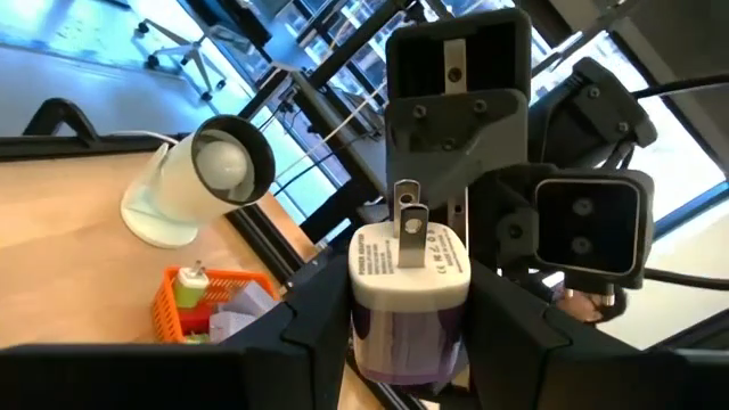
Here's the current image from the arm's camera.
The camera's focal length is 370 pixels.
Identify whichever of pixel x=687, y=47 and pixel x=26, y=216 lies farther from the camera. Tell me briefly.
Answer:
That would be pixel x=687, y=47.
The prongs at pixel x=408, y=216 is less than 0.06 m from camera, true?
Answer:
No.
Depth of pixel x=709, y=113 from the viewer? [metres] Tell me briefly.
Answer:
About 2.66 m.
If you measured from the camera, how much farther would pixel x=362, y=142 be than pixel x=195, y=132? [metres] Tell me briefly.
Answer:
Pixel x=362, y=142 is 0.66 m farther back.
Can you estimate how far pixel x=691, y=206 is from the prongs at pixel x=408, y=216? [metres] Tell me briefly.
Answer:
Looks like 3.71 m.
